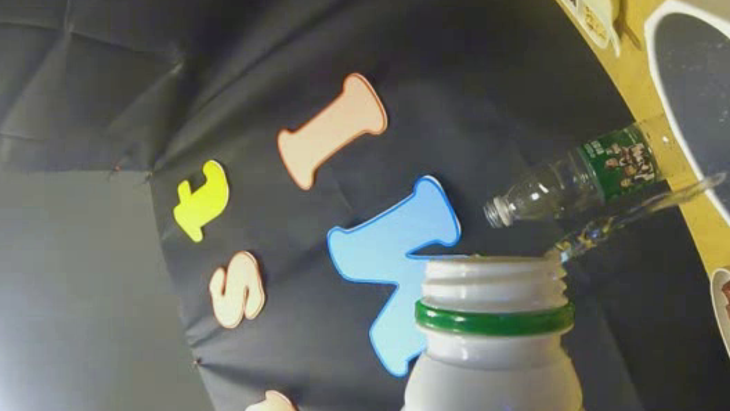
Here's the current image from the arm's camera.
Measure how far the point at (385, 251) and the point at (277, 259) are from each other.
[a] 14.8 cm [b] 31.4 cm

[b]

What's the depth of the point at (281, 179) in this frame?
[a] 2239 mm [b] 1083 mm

[b]

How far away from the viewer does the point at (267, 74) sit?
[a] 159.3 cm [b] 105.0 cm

[b]

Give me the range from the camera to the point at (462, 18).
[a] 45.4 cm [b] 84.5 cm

[b]

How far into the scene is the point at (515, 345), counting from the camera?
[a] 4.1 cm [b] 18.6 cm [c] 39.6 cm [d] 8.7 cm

[d]

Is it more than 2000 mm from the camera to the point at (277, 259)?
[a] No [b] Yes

[a]

